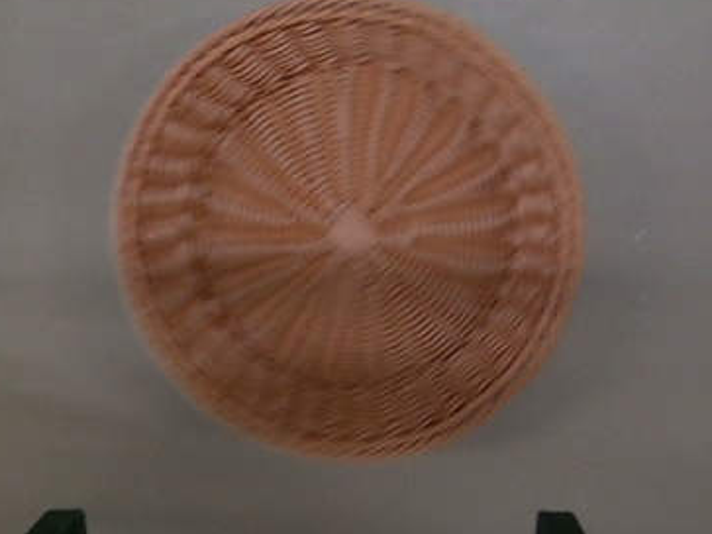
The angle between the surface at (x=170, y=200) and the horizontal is 55 deg.
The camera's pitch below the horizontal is 78 deg.
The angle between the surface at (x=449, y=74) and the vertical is 31 deg.
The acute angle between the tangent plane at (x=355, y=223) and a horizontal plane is 3 deg.
